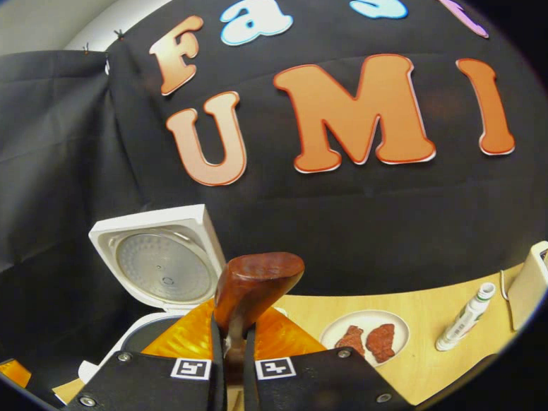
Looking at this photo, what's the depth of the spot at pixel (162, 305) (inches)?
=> Depth: 13.2 in.
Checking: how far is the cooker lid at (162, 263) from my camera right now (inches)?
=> I'd estimate 11.5 in.
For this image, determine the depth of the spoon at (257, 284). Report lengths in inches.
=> Its depth is about 3.0 in.
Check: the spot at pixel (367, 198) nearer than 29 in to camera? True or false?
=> True
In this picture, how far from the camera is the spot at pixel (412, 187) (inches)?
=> The camera is 18.3 in from the spot at pixel (412, 187).
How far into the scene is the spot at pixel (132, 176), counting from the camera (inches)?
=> Depth: 29.6 in.
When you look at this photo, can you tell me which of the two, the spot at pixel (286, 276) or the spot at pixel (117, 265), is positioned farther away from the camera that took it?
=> The spot at pixel (117, 265).
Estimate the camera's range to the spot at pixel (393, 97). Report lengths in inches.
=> The spot at pixel (393, 97) sits about 16.2 in away.
